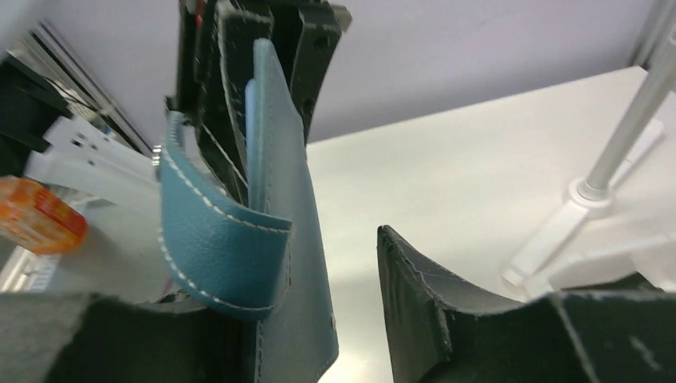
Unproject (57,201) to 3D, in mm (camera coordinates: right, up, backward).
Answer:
(-520, -16, -637)

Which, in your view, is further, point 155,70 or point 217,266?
point 155,70

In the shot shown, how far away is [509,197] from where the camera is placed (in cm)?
53.3

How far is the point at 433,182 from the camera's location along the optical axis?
58.5 cm

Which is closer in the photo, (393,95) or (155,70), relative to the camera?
(155,70)

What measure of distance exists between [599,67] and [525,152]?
302mm

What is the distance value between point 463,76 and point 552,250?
38.4 centimetres

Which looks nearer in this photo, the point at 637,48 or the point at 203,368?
the point at 203,368

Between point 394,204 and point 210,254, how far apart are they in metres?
0.52

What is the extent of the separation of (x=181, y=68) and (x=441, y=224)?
44.2 centimetres

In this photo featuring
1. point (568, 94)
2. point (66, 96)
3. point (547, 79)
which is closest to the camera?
point (66, 96)

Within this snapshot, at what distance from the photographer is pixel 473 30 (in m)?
0.61

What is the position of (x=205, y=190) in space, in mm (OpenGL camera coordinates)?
(-25, 0, -66)

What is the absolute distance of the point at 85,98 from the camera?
61.5 centimetres

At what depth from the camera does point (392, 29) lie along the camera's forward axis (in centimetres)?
59.8

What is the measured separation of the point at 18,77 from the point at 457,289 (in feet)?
1.38

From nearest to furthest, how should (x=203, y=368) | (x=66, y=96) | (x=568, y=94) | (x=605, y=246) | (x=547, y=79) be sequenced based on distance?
(x=203, y=368) < (x=605, y=246) < (x=66, y=96) < (x=568, y=94) < (x=547, y=79)

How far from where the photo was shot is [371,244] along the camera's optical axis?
536mm

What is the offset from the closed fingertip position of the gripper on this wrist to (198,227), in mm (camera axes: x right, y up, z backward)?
(-25, 10, 84)

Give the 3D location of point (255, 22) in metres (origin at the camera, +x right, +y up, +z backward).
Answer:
(-0.033, 0.070, -0.142)

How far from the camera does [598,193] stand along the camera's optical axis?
463 mm

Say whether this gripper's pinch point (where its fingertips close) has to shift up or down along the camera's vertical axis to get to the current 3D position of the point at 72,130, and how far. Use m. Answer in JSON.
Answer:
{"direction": "up", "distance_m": 0.079}

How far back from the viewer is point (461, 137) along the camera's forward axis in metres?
0.63

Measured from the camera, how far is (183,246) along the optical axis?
0.07 metres

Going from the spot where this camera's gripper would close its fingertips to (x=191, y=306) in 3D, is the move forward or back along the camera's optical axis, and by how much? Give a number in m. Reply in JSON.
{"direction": "back", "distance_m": 0.084}

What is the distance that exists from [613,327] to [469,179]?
0.57 metres

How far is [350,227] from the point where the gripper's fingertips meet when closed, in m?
0.42
